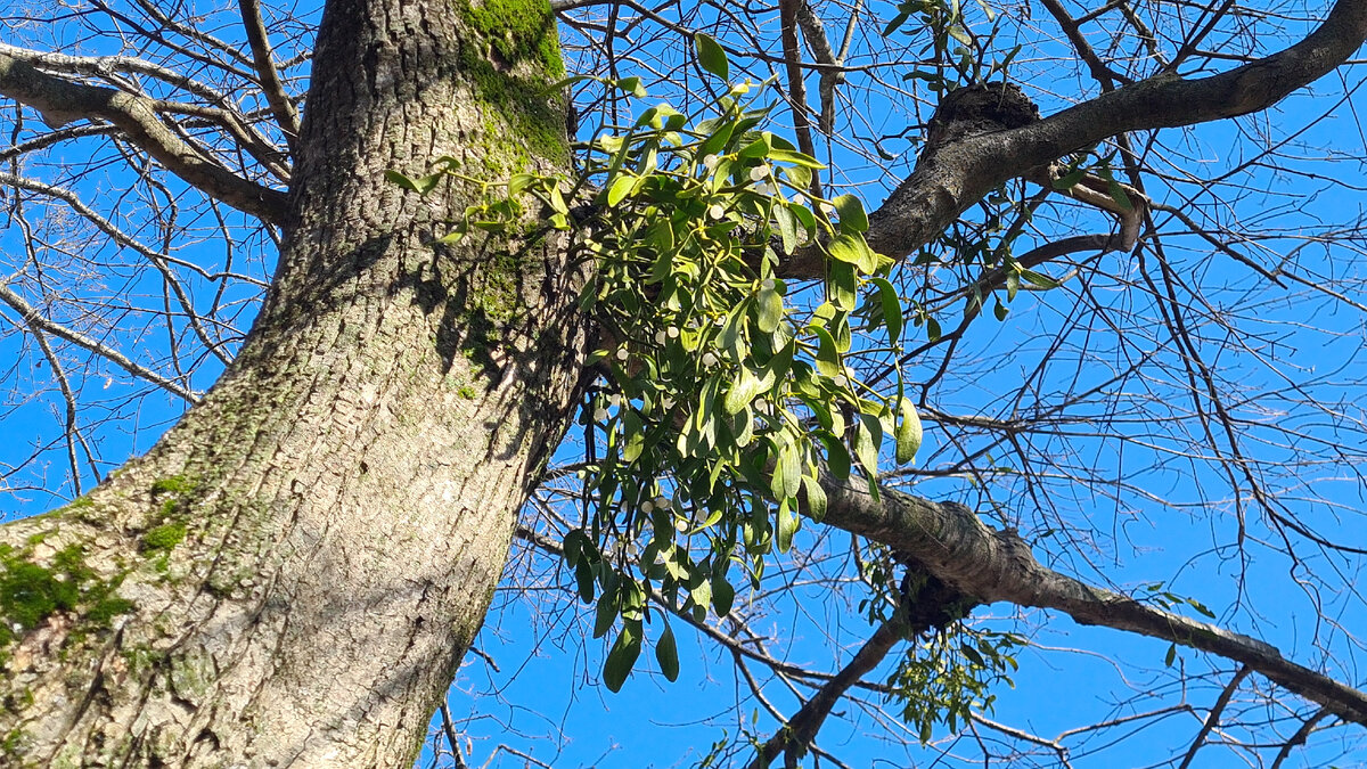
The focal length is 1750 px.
the depth at the cluster of green leaves seen at <706, 352>? In m, please. Reply in plain English. Answer: 1.44 meters, roughly.
I want the one farther from the camera, the spot at pixel <381, 211> or the knot on branch seen at <979, 113>. Reply in plain English. Answer: The knot on branch seen at <979, 113> is more distant.
Estimate the camera's range to the spot at pixel <369, 407>. In m, please. Reply in plain English. Answer: Maybe 1.28 meters.
Estimate how far from the lens the spot at pixel <558, 377> is. In m, please. Reply in plain English. Answer: Estimated at 1.41 meters.
